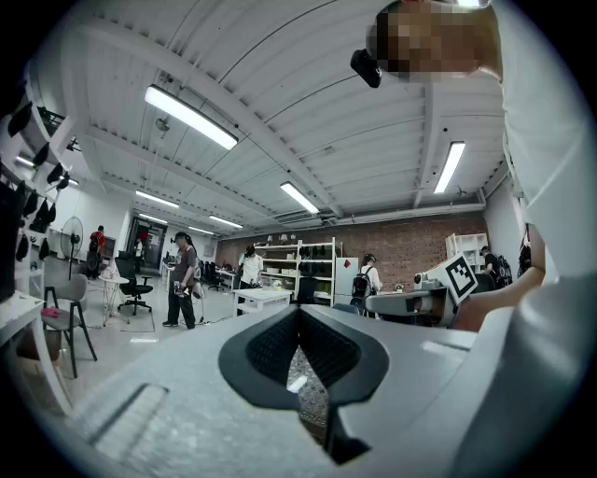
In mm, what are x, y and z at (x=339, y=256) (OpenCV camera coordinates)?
(1132, 561, 3651)

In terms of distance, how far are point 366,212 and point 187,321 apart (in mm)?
4716

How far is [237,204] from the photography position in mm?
3939

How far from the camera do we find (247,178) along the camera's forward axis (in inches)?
106.70

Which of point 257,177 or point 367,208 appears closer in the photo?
point 257,177

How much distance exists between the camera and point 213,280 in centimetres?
532.0

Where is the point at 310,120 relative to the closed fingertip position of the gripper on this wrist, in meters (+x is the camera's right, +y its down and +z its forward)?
(0.155, -1.466, 1.329)

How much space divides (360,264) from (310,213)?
1.91m

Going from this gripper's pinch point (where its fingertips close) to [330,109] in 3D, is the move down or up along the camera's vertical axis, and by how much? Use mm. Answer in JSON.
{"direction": "up", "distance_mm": 1496}

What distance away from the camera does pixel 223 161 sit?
2.17m

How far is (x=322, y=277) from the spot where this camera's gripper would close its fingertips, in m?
3.39

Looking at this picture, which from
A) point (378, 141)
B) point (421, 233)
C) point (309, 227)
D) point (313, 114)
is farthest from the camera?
point (309, 227)

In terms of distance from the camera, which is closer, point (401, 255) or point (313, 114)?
point (313, 114)

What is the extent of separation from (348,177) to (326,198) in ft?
2.21

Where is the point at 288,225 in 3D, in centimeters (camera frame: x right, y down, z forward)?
(-27.3, -33.1, 459.6)

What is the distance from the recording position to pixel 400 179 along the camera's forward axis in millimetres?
2250

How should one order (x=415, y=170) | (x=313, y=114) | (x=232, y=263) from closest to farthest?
(x=313, y=114)
(x=415, y=170)
(x=232, y=263)

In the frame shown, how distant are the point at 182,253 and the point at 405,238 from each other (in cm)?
454.4

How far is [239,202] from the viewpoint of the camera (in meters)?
3.36

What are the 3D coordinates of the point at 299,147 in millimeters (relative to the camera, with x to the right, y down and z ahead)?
(44, -1305, 1888)

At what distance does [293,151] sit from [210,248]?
5243 mm

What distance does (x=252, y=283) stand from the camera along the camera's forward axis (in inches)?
107.21

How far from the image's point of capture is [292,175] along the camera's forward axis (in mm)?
2579

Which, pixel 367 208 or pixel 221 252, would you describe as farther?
pixel 221 252

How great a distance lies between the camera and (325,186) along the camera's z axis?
2822 millimetres

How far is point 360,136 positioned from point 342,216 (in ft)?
8.32

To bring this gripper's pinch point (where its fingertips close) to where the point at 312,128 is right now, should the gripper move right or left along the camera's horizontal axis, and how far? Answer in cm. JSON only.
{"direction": "right", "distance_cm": 19.8}
